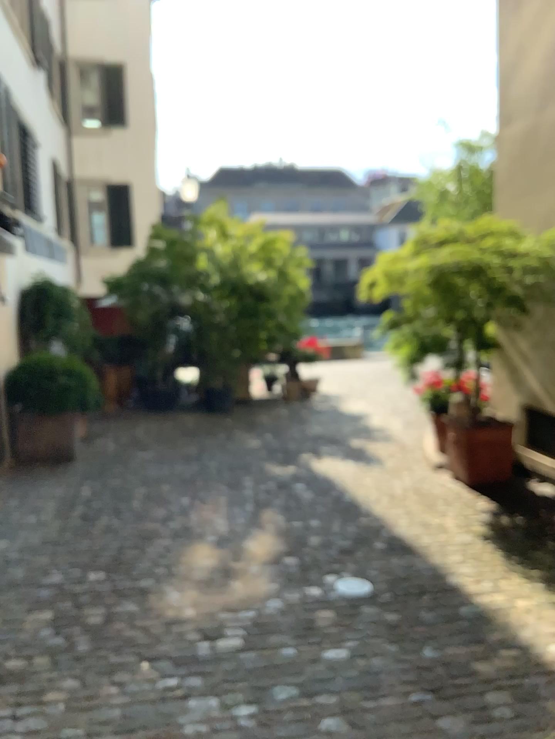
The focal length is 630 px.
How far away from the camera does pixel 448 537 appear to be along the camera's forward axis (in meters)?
4.13

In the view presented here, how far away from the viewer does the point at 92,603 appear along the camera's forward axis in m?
3.23

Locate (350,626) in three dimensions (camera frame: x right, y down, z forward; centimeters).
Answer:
(33, 122, 295)

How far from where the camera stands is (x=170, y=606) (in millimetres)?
3188

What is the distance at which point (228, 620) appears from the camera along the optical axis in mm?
3029

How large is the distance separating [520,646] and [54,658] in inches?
80.2

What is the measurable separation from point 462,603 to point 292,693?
1172mm

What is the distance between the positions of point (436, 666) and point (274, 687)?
2.25 feet

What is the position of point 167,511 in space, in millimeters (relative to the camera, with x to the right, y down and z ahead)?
(-855, 1108, 4832)

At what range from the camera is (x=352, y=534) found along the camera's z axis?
4285 millimetres

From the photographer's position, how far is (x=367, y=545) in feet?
13.3

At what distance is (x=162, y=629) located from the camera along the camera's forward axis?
2941 mm

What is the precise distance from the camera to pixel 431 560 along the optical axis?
3764 millimetres

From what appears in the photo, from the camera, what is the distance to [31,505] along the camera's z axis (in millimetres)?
4938

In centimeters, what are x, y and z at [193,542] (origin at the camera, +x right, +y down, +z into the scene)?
(-56, 116, 413)
